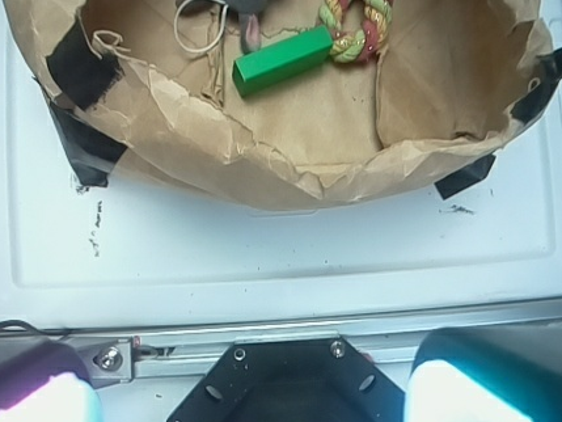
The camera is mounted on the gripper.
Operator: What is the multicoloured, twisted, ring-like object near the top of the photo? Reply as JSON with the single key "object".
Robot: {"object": "braided rope ring"}
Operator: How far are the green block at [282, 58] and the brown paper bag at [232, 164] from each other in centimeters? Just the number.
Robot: 12.5
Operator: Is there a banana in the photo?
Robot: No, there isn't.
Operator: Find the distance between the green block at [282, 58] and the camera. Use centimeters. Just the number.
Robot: 25.8
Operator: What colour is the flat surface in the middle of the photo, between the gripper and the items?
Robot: White
